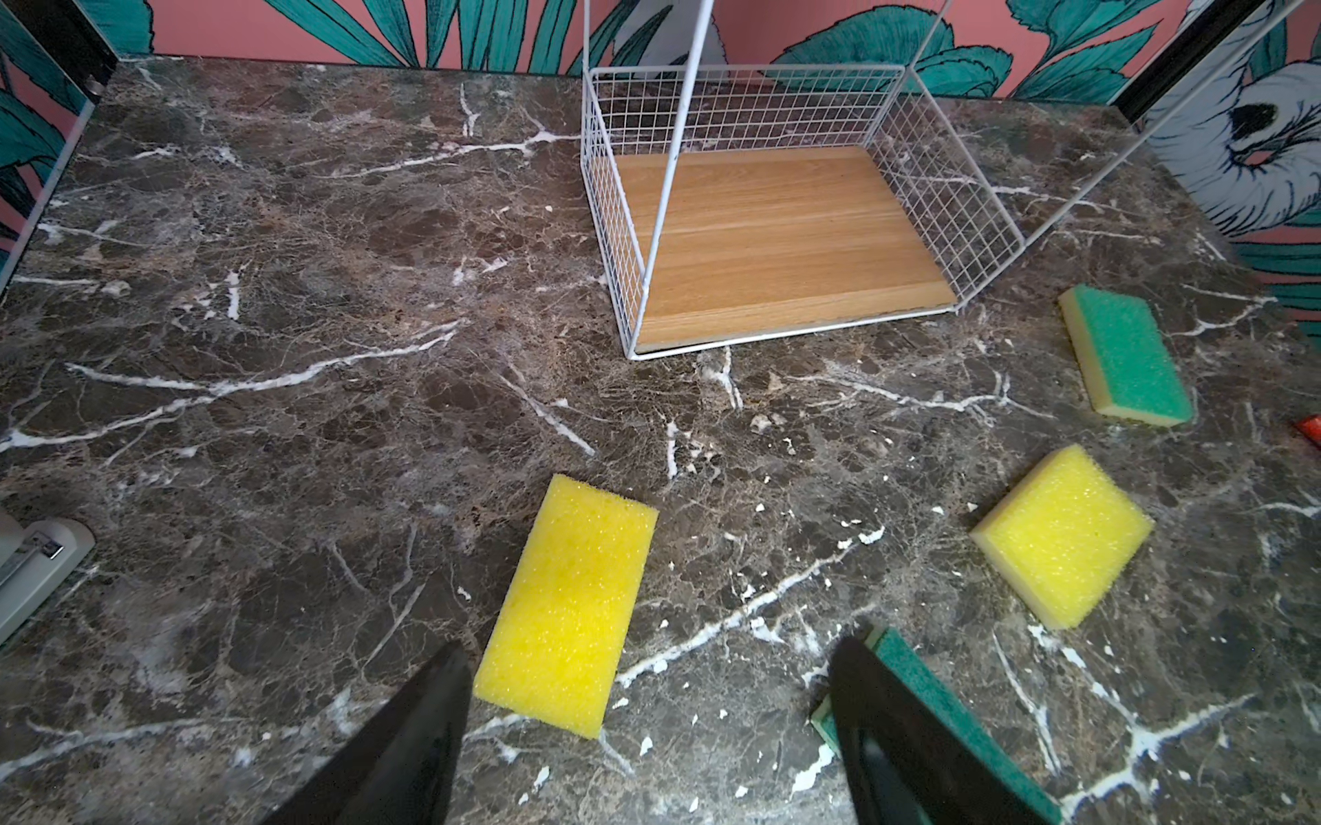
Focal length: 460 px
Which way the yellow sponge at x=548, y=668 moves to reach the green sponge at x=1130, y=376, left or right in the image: right.
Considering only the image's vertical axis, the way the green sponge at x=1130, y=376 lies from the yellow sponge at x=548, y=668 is up.
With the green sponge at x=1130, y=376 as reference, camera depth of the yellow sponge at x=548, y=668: closer.
